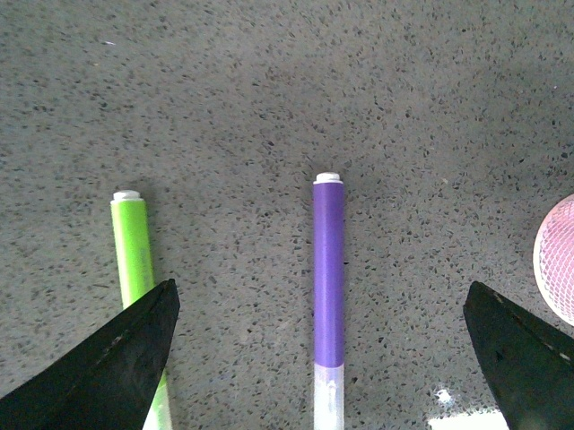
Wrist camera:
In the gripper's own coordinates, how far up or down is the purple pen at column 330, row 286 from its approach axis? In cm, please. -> down 4.9
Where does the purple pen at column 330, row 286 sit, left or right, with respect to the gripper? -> right
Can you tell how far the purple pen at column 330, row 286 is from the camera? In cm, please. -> 18.0
